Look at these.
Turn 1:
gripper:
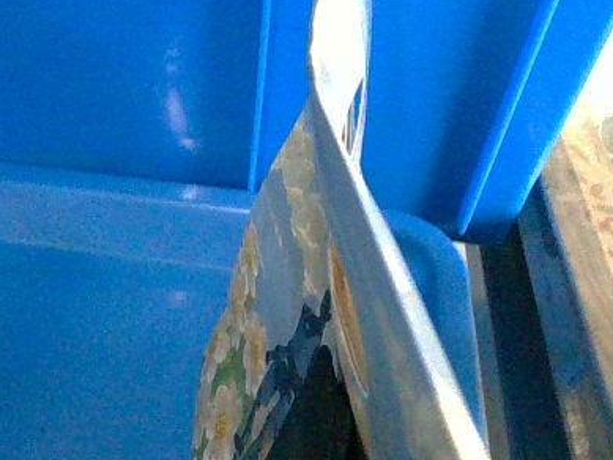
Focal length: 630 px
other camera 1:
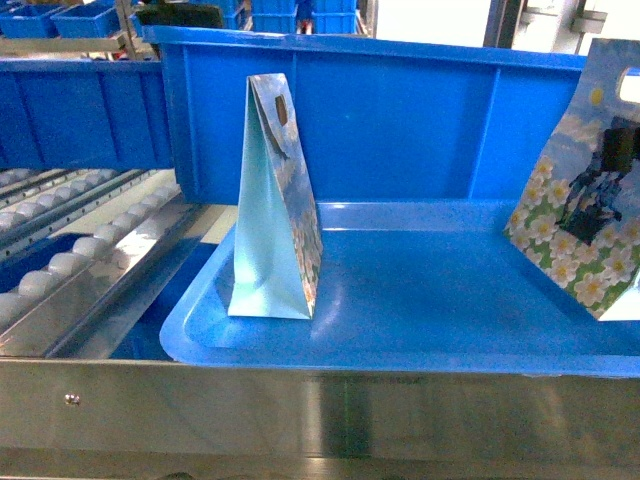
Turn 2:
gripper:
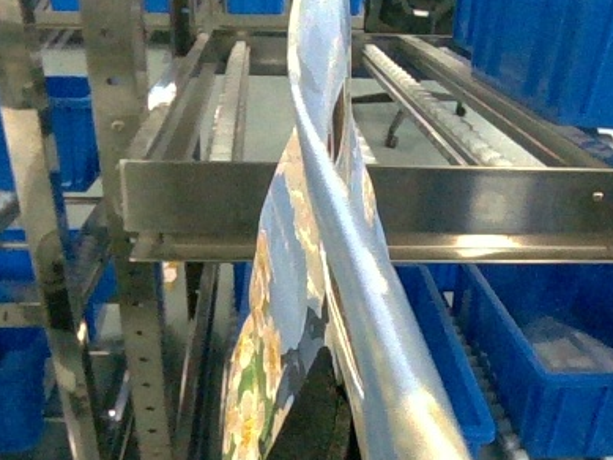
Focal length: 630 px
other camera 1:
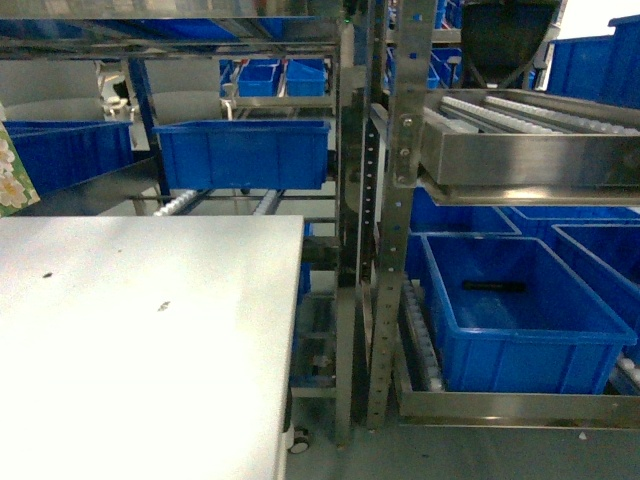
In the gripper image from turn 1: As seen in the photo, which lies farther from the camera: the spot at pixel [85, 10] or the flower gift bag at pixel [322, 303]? The spot at pixel [85, 10], by depth.
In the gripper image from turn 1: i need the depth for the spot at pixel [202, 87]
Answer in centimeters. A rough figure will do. 25cm or so.
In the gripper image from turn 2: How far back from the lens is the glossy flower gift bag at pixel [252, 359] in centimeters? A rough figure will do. 15cm or so.
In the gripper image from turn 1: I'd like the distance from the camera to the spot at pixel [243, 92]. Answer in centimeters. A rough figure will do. Looks like 25cm.
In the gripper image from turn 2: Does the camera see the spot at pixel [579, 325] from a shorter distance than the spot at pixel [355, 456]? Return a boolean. false
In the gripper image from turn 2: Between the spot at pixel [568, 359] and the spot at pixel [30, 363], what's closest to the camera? The spot at pixel [30, 363] is nearer.
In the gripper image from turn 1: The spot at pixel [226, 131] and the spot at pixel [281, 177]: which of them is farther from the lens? It would be the spot at pixel [226, 131].
